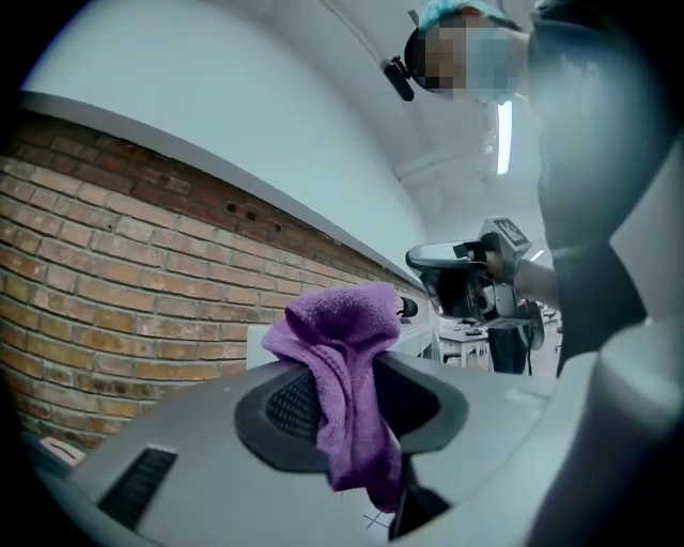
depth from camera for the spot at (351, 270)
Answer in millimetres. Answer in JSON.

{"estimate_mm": 990}

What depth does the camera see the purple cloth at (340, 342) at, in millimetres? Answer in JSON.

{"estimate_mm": 95}

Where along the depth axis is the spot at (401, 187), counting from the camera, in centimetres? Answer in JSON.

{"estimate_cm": 200.5}

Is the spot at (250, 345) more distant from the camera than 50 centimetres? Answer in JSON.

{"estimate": false}

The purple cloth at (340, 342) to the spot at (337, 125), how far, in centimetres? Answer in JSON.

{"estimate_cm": 131.5}

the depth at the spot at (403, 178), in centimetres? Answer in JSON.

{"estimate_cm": 199.2}

